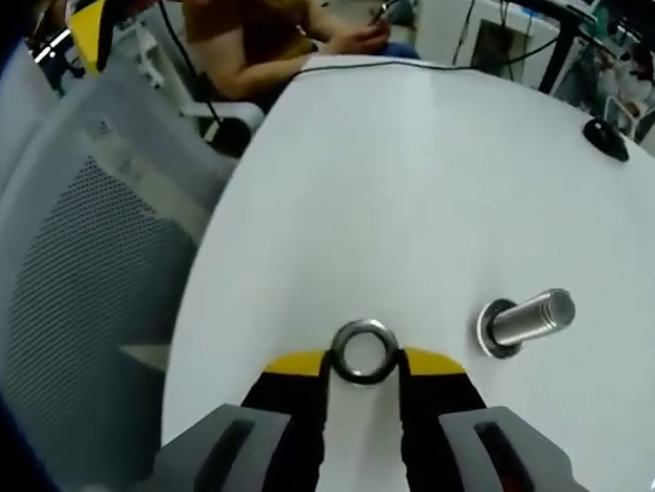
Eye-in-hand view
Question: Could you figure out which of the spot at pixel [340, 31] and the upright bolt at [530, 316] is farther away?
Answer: The spot at pixel [340, 31].

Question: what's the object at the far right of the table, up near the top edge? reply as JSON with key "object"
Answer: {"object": "black computer mouse"}

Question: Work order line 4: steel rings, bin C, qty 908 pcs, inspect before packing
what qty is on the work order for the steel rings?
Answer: 908 pcs

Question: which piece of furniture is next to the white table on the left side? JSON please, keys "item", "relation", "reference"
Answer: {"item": "grey chair", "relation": "next to", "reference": "white table"}

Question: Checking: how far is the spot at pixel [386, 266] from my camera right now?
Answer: 15.8cm.

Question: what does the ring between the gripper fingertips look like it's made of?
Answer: It looks like it's made of shiny metal.

